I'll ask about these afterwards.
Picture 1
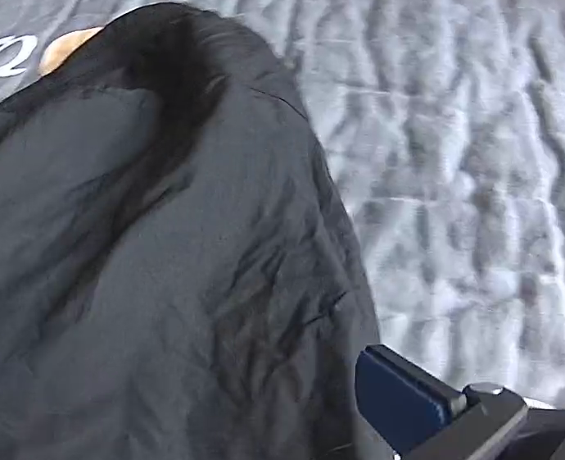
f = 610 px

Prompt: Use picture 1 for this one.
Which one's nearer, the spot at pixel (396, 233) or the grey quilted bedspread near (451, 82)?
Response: Going with the spot at pixel (396, 233).

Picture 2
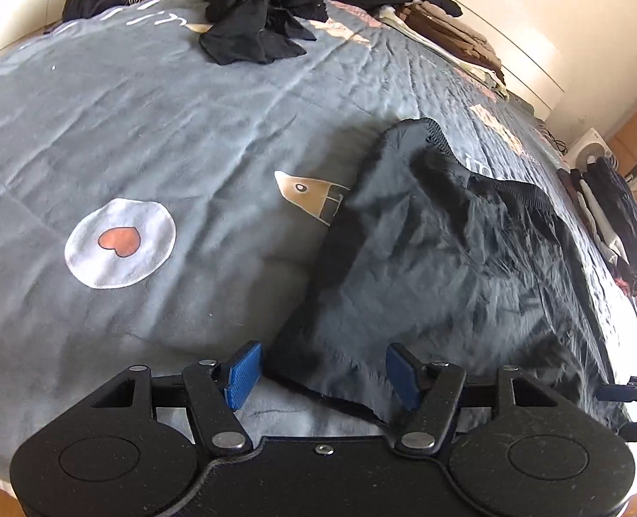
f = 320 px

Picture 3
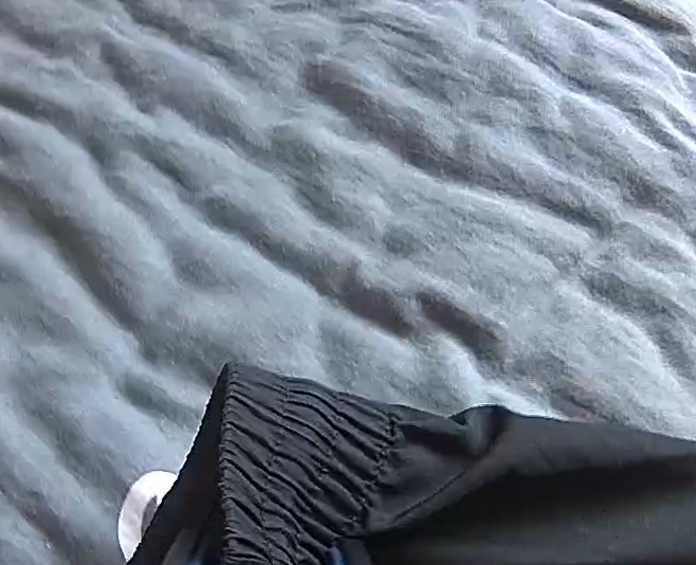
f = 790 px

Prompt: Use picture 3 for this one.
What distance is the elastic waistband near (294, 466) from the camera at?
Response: I'd say 13.9 centimeters.

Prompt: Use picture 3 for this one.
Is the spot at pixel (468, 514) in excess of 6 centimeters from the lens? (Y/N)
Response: Y

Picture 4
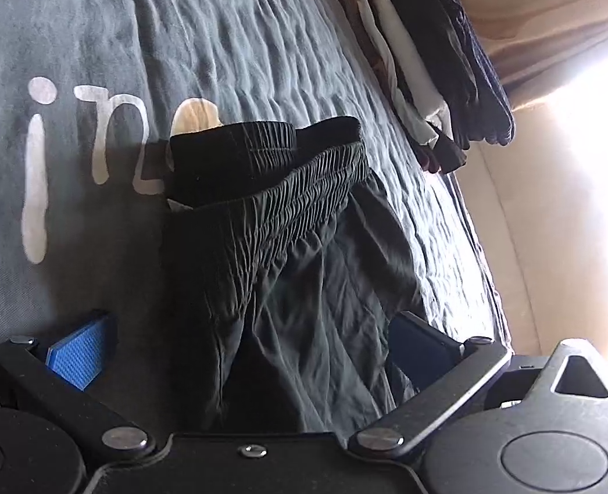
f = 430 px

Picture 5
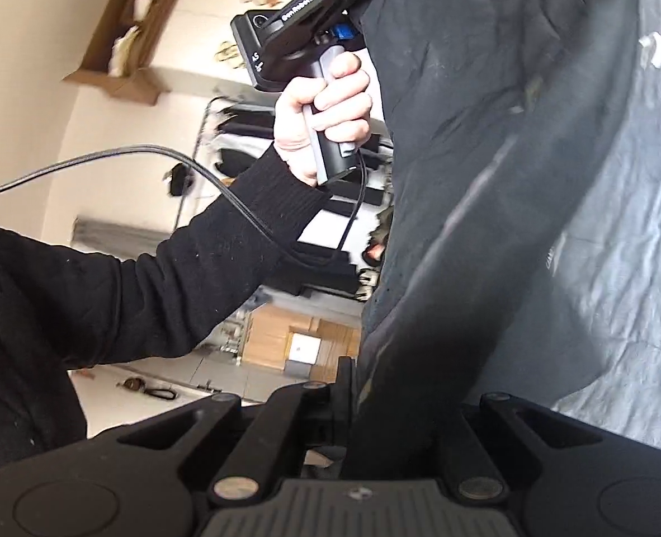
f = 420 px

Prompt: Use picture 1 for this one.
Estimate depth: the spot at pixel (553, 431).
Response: The depth is 7.9 centimeters.

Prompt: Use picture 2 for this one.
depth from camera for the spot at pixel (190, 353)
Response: 14.9 centimeters.

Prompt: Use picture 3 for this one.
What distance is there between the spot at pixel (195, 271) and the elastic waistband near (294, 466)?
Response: Best guess: 9.9 centimeters.

